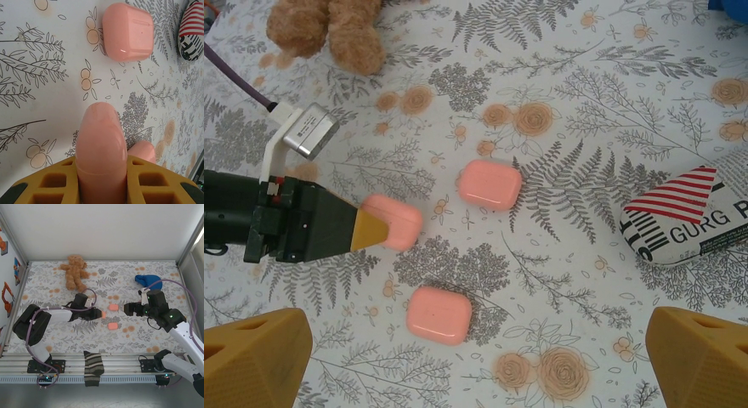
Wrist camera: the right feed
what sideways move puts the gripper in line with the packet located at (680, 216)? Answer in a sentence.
The left/right displacement of the packet located at (680, 216) relative to the tool tip is 15.1 cm to the right.

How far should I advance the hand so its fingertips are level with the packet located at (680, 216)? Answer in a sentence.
The forward offset of the packet located at (680, 216) from the gripper's fingertips along the tool axis is 14.9 cm.

